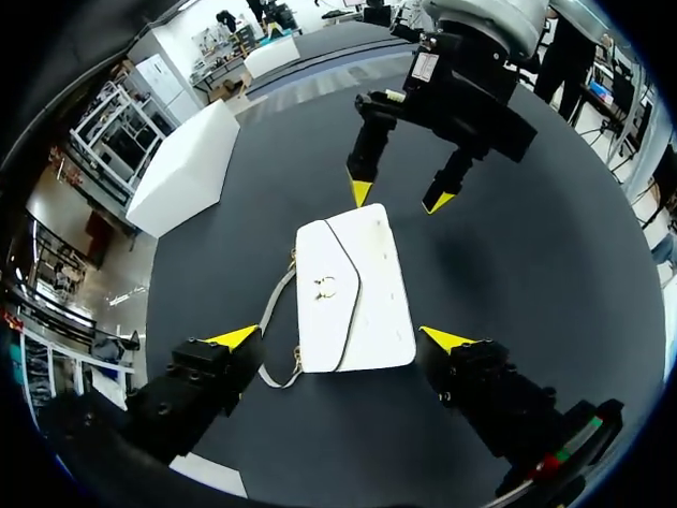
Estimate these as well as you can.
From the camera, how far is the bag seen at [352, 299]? 9.7 in
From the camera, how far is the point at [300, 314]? 10.4 in
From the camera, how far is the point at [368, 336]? 8.9 in
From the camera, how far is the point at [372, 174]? 7.4 in
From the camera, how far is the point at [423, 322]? 10.6 in
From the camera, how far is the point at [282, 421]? 10.1 in
